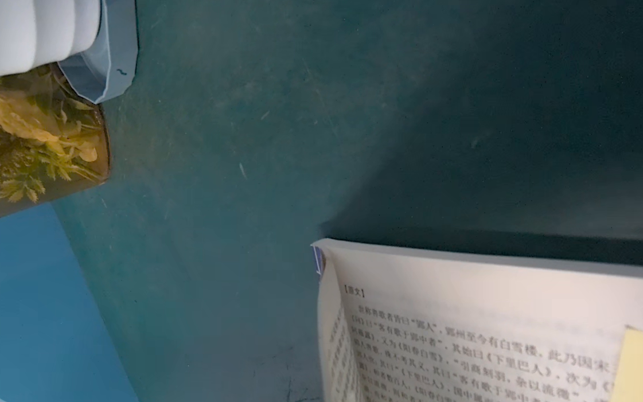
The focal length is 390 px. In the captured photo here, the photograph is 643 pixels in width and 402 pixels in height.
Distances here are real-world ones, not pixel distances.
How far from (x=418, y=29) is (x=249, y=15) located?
8.4 centimetres

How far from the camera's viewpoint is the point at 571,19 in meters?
0.100

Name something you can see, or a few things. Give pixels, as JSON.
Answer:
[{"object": "lifted page", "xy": [332, 366]}]

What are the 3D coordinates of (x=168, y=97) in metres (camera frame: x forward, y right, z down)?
(0.246, -0.096, -0.059)

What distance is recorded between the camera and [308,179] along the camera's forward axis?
17.6 cm

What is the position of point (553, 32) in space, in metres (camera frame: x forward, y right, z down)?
(0.103, 0.057, -0.038)

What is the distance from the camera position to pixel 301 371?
0.222m

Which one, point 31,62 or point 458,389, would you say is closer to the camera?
point 458,389

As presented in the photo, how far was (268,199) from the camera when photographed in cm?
20.0

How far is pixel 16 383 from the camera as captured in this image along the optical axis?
0.566 metres

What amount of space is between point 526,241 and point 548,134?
29mm

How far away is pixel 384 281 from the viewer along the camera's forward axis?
155 millimetres

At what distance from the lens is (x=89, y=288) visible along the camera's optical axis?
2.001 feet

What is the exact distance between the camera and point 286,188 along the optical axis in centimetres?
18.9

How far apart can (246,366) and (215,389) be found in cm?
8.6

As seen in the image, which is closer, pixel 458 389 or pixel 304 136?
pixel 458 389

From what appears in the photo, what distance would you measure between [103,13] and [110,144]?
0.130m
